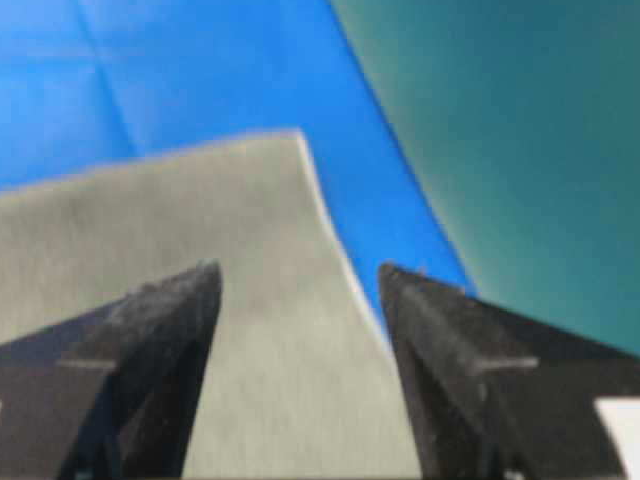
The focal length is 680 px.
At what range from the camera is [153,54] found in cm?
40.8

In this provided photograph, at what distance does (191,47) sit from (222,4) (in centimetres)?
4.2

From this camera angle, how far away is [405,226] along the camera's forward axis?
395 millimetres

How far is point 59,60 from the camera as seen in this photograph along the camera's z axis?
392 millimetres

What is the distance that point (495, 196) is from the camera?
0.358 metres

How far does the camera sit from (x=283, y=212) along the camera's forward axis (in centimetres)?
37.8

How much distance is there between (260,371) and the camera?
336 mm

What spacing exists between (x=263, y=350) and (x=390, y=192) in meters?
0.125

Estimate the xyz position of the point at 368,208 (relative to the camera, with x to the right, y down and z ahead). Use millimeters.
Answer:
(28, -18, 395)

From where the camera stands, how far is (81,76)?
391 mm

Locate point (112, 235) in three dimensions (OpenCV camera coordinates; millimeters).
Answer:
(-107, -2, 350)

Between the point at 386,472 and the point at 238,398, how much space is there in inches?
3.12

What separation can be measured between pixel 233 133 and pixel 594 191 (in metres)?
0.199

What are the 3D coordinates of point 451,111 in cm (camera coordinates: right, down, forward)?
(7.1, -7.0, 37.1)

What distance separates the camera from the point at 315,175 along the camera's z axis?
1.297ft

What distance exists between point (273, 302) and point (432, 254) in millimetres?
99

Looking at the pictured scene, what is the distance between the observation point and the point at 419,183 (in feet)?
1.339

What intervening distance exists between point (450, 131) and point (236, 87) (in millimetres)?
130
